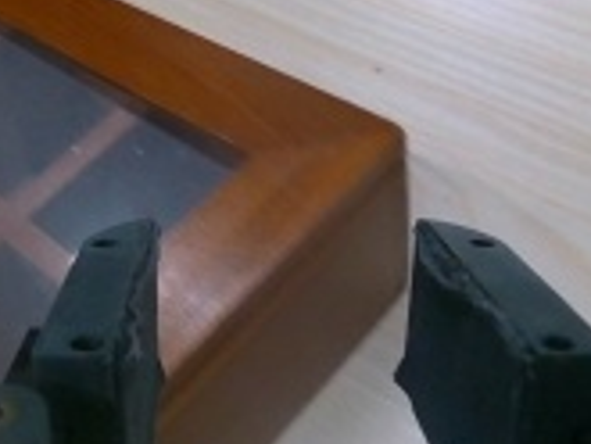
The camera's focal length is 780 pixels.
Q1. Can you see the closed box?
A1. yes

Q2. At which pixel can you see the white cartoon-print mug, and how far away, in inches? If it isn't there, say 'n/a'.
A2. n/a

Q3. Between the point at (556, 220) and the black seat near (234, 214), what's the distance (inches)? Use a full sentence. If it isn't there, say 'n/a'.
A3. n/a

